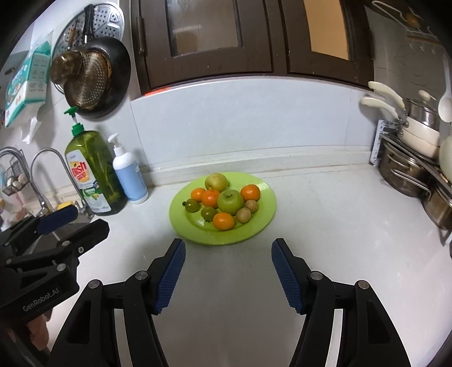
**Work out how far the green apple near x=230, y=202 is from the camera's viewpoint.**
About 12.2 in

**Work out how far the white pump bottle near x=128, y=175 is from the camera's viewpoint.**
About 13.9 in

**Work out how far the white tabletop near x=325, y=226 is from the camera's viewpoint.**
About 11.4 in

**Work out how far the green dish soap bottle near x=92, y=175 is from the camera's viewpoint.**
About 12.0 in

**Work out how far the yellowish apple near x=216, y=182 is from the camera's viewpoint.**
About 14.4 in

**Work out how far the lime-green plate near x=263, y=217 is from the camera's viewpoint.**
About 12.1 in

